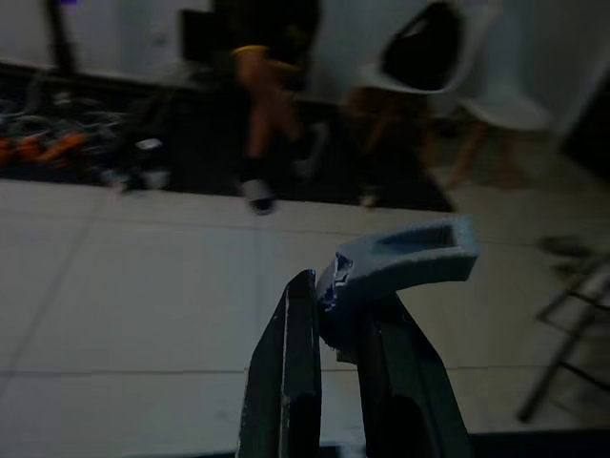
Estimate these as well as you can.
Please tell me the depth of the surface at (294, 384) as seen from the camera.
roughly 7 cm
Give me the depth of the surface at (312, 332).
roughly 7 cm
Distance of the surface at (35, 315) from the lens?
roughly 95 cm
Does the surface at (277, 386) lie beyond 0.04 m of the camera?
yes
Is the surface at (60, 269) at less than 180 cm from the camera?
yes
